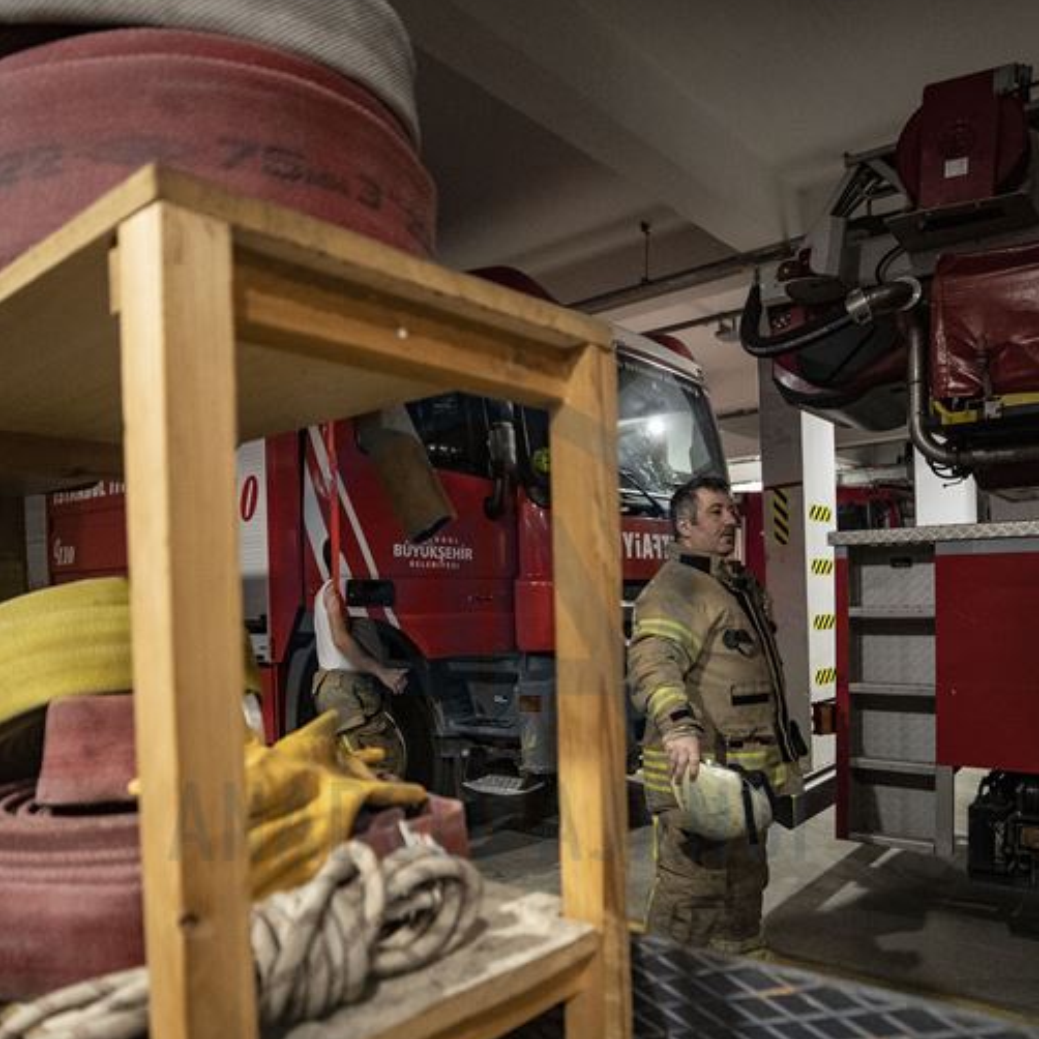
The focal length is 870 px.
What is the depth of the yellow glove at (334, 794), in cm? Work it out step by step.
Edges: (251, 894), (421, 787)
True size ≈ 19.5 cm
Size in the image = √((421 - 251)² + (894 - 787)²) = 201 px
Distance = focal length · true size / size in the image = 870 · 19.5 / 201 = 84.4 cm
